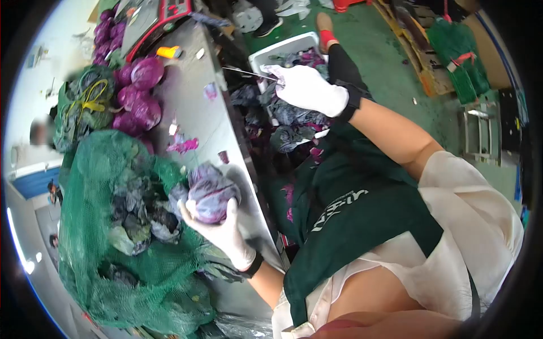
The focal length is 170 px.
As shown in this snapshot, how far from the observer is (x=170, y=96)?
0.436 metres

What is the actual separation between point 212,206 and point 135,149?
31.2 cm

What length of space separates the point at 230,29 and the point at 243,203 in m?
0.868

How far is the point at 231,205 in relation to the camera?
1.044 feet

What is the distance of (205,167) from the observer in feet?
1.327

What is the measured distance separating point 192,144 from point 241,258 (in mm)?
304

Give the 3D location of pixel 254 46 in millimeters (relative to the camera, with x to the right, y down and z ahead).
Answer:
(-117, -973, 1166)

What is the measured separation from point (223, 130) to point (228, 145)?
38 mm

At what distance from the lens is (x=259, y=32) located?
44.89 inches

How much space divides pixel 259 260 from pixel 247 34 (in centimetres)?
156.3

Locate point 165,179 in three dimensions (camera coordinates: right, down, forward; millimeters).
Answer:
(-281, 36, 415)

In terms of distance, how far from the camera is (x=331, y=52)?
2.081 feet

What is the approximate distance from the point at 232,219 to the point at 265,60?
0.912 m

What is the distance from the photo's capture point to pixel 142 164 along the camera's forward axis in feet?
1.406

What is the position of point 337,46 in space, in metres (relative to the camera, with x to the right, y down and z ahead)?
(0.308, -0.533, 0.595)

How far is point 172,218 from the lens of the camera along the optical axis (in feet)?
1.431

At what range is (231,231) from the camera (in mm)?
311

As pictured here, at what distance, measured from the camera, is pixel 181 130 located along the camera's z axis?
17.06 inches
